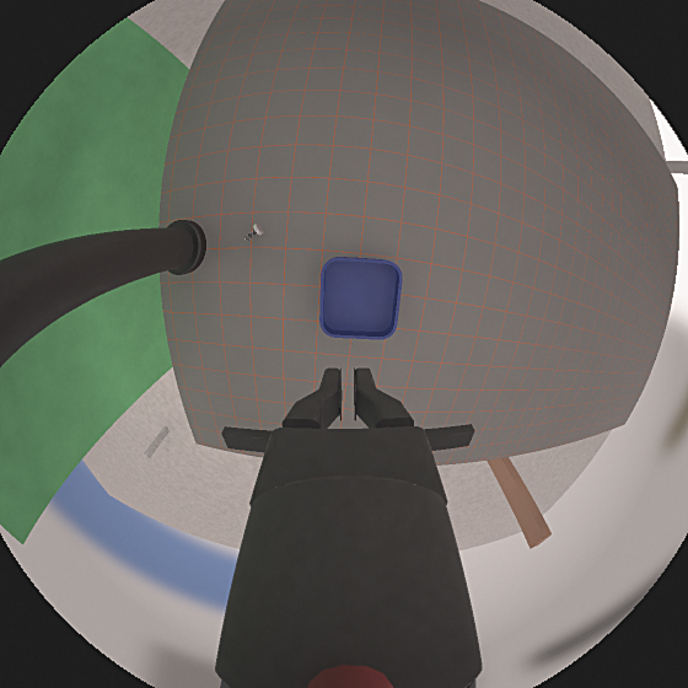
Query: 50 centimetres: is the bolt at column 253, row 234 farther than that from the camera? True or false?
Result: False.
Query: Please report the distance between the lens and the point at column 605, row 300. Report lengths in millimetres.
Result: 343 millimetres.
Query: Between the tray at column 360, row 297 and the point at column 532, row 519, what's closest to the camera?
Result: The tray at column 360, row 297.
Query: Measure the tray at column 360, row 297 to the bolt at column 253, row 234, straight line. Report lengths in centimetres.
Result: 18.3 centimetres.
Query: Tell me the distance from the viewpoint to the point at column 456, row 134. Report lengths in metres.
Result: 0.250 metres.
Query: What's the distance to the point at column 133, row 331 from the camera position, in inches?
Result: 22.3 inches.
